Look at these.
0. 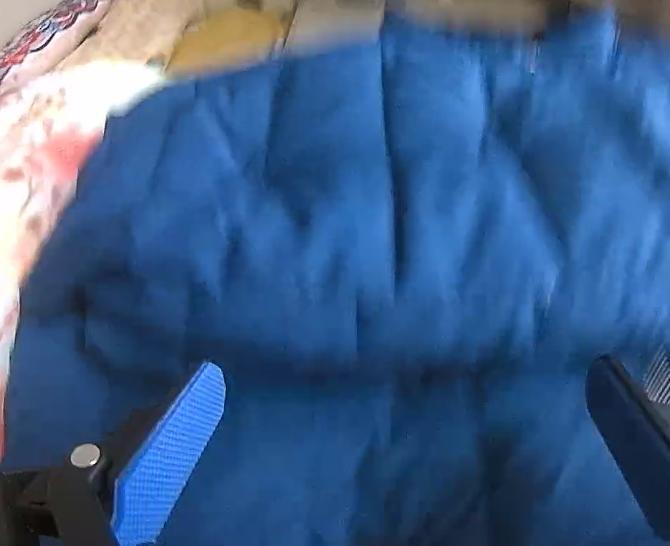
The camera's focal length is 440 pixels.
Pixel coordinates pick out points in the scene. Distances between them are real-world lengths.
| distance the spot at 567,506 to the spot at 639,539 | 3.0 centimeters |
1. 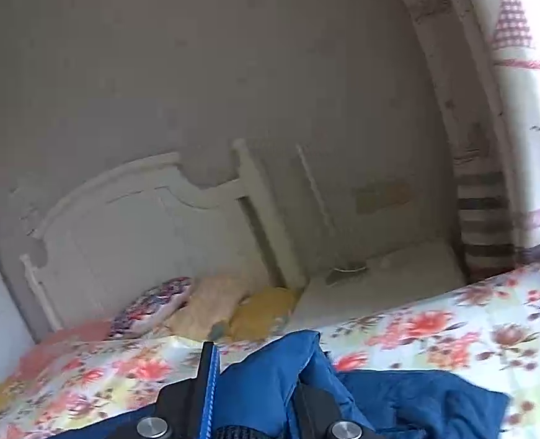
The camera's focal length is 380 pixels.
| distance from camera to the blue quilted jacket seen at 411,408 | 32.5 centimeters |
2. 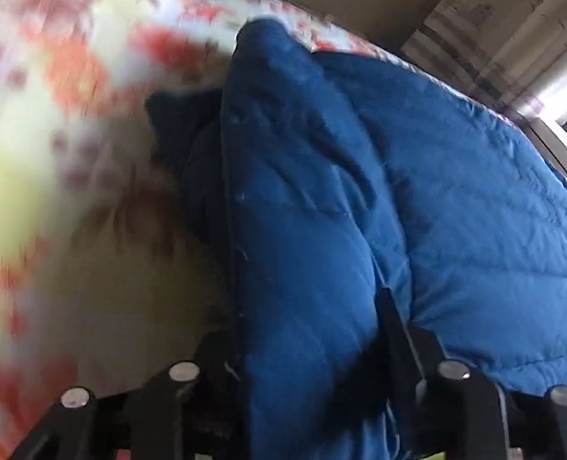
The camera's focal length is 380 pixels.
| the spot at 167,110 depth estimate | 20.6 centimeters |
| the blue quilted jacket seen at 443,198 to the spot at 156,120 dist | 17.1 centimeters |
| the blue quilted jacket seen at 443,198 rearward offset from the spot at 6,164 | 6.2 centimeters |
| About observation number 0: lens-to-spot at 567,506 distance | 11.4 centimeters |
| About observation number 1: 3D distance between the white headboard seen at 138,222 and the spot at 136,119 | 45.1 centimeters |
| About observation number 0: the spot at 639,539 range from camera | 9.9 centimeters |
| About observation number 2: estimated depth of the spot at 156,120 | 20.3 centimeters |
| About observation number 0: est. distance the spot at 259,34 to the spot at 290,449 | 81.6 centimeters |
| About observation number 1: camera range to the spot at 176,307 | 130.6 centimeters |
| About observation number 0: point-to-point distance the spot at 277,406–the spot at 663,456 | 13.2 centimeters |
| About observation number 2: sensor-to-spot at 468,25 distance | 92.5 centimeters |
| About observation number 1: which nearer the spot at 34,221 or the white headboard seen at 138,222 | The white headboard seen at 138,222 |
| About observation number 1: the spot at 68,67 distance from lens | 157.0 centimeters |
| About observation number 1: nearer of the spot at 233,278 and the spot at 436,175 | The spot at 436,175 |
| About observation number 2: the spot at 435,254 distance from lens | 16.6 centimeters |
